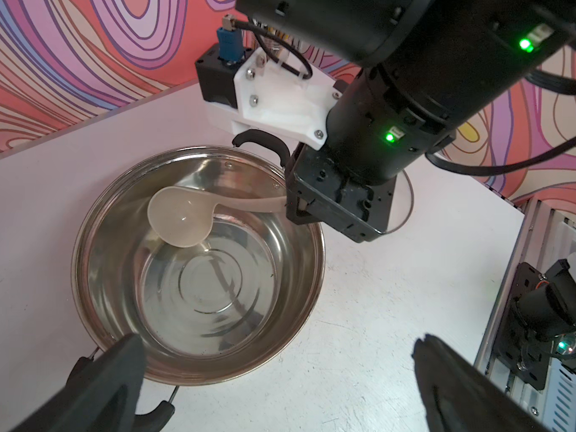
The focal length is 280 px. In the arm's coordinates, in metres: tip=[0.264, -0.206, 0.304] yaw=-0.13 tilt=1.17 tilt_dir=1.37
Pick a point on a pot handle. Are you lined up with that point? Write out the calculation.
Pot handle: pixel (148, 423)
Where the gripper would land if lowered straight down: (234, 415)
Error right in the picture ≈ -0.069 m
Error up in the picture ≈ -0.012 m
Picture right, in the arm's axes = (cos(yaw), sin(yaw)) = (cos(-0.13), sin(-0.13)) = (0.992, -0.130)
Picture up, in the arm's axes = (-sin(yaw), cos(yaw)) = (0.130, 0.992)
Move = error right * picture right + error up * picture up = -0.069 * (0.992, -0.130) + (-0.012) * (0.130, 0.992) = (-0.070, -0.003) m
New position = tip + move = (0.264, -0.206) + (-0.070, -0.003) = (0.194, -0.209) m
Distance to move = sqrt((-0.070)^2 + (-0.003)^2) = 0.070 m
Lined up (within 0.02 m)? 0.070 >= 0.02, so no
